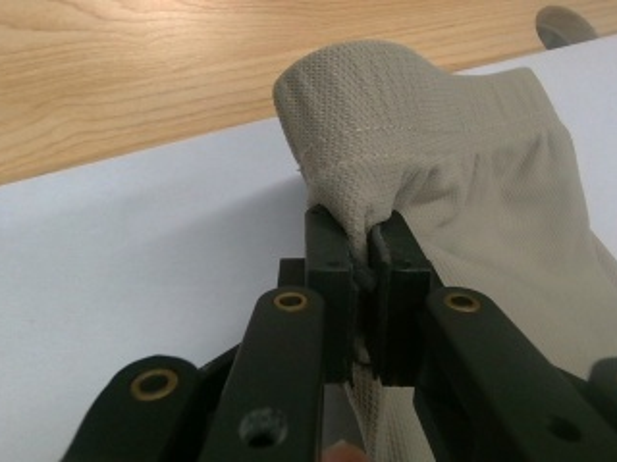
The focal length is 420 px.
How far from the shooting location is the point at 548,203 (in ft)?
0.57

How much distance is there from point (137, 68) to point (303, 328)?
159 millimetres

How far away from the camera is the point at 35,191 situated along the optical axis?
13.4 cm

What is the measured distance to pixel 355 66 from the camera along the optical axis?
0.10 meters

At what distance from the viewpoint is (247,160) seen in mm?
156

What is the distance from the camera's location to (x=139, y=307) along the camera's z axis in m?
0.13

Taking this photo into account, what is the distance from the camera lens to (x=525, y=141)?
0.559 ft

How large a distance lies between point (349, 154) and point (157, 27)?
14.0cm

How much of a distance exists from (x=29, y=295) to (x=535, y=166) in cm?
18.9

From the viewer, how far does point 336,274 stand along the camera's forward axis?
0.266ft

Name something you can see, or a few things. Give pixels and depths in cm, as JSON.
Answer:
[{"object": "elastic waistband", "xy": [398, 116], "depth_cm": 11.1}]

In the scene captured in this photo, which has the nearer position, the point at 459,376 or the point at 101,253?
the point at 459,376

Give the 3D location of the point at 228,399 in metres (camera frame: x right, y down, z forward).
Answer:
(-0.010, 0.021, 0.053)

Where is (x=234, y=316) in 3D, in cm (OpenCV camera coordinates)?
(-2.4, 2.8, 13.5)

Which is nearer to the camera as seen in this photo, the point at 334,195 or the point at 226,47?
the point at 334,195

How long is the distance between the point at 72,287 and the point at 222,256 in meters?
0.05

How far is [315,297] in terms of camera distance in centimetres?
7.7

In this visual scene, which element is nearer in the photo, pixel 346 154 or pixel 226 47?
pixel 346 154
